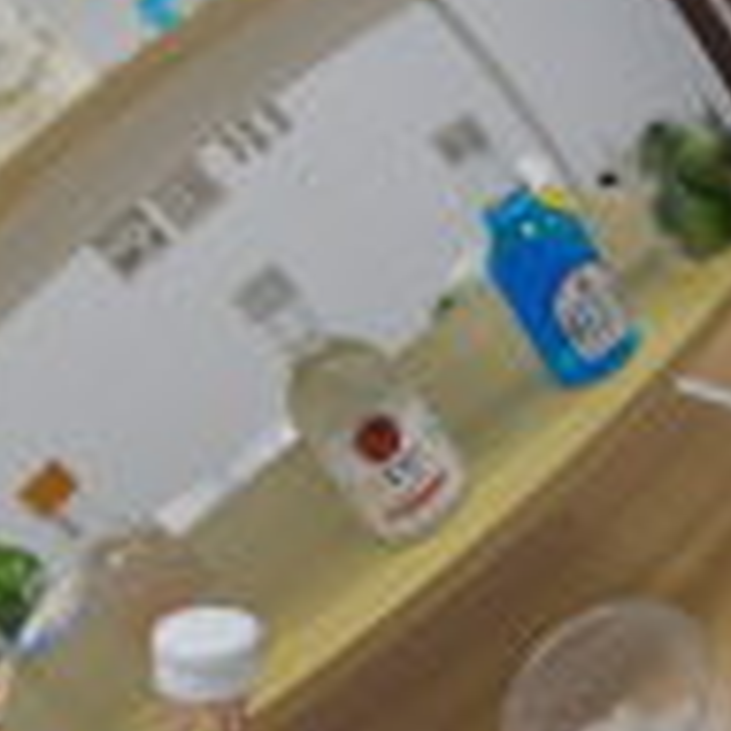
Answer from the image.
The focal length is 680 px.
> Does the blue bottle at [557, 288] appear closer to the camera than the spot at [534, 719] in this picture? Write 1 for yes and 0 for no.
0
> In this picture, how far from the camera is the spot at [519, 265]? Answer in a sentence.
The spot at [519, 265] appears at a camera distance of 22.1 centimeters.
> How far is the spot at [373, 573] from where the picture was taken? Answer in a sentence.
From where the picture was taken, the spot at [373, 573] is about 21.9 centimeters away.
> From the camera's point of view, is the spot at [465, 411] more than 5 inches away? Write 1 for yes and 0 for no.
1
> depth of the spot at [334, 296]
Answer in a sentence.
From the viewpoint of this photo, the spot at [334, 296] is 205.5 centimeters away.
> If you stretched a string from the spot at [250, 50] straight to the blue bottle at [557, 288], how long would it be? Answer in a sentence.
Measured point to point, the spot at [250, 50] and the blue bottle at [557, 288] are 12.5 centimeters apart.
